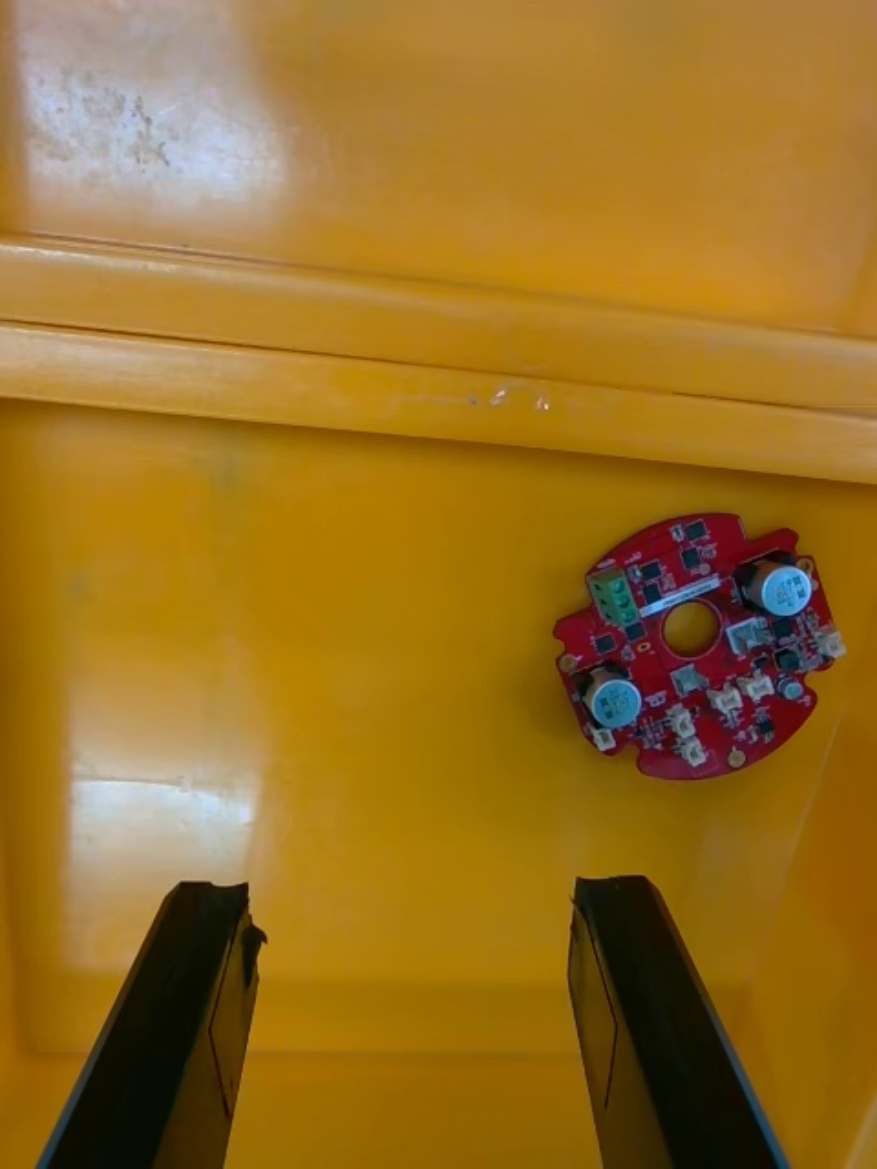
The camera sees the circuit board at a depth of 23.9 centimeters.
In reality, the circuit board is 8.9 centimeters wide.
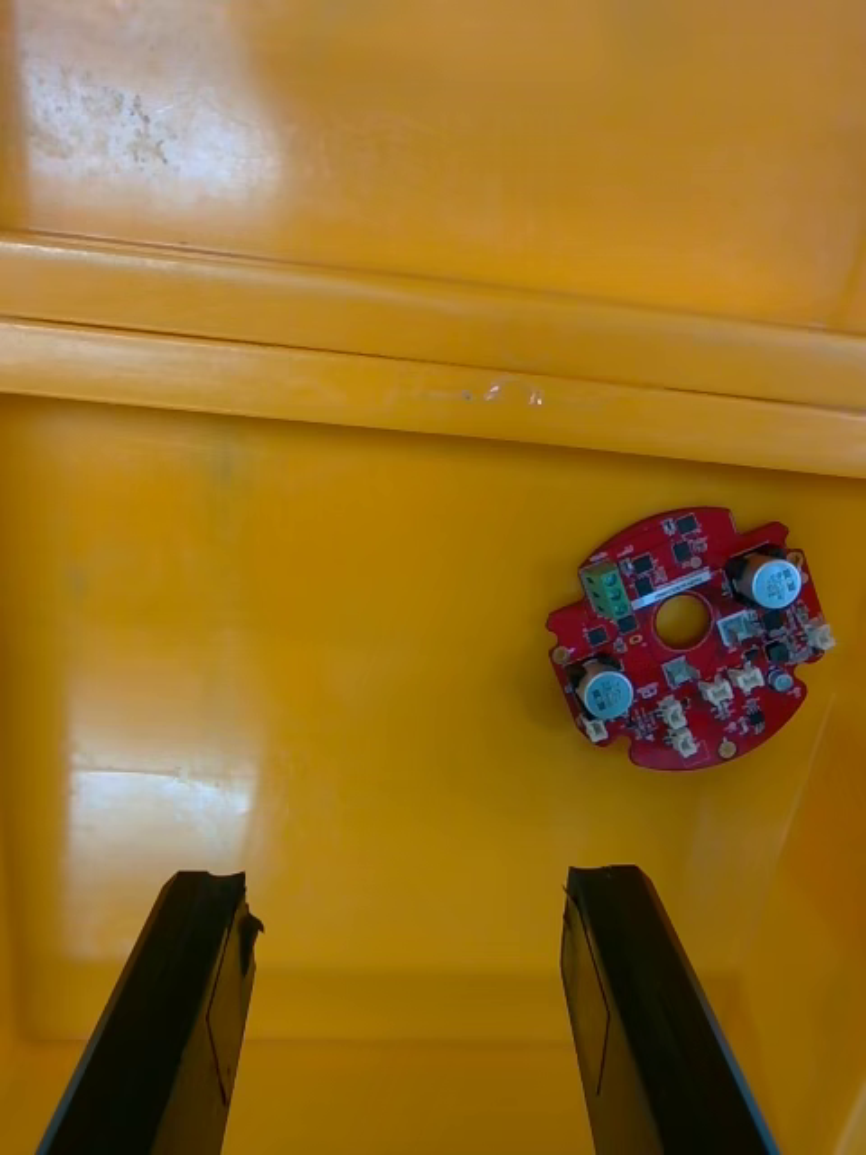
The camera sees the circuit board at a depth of 23.9 centimeters.
